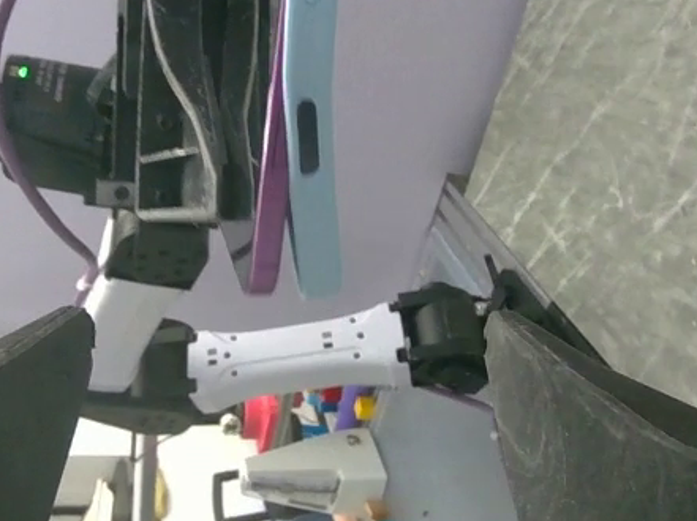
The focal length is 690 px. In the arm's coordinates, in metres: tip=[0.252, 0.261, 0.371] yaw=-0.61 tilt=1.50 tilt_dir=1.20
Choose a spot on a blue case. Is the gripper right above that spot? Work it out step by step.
Blue case: at (312, 163)
Spot straight below the gripper: right of the picture
Error right in the picture: about -0.003 m
Error up in the picture: about 0.042 m
Picture right, in the arm's axes = (cos(yaw), sin(yaw)) = (cos(-0.61), sin(-0.61)) = (0.820, -0.573)
Picture up, in the arm's axes = (-sin(yaw), cos(yaw)) = (0.573, 0.820)
Move = error right * picture right + error up * picture up = -0.003 * (0.820, -0.573) + 0.042 * (0.573, 0.820) = (0.022, 0.036) m
Target = tip + move = (0.252, 0.261) + (0.022, 0.036) = (0.274, 0.297) m
Length of the move = sqrt(0.022^2 + 0.036^2) = 0.042 m
Lined up (within 0.02 m)? 0.042 >= 0.02, so no
